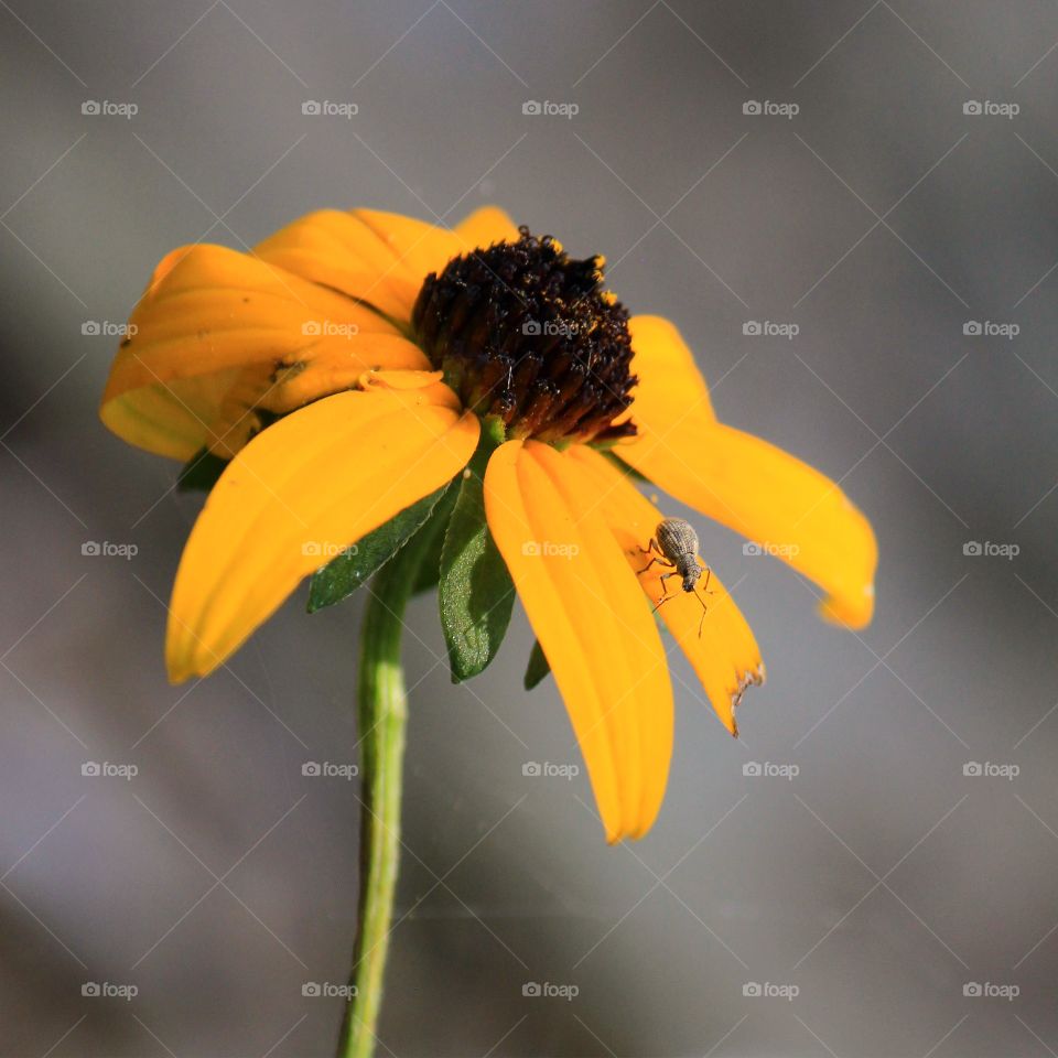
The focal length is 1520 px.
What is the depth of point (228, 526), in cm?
8.0
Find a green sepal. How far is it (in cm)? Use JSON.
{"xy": [473, 575], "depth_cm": 8.6}
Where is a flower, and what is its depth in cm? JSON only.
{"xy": [420, 411], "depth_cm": 9.1}
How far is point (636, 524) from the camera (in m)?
0.095
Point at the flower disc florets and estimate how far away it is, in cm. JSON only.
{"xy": [531, 339], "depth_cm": 9.6}
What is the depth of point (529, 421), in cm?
9.5
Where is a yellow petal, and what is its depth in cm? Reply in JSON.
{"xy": [587, 626], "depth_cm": 8.7}
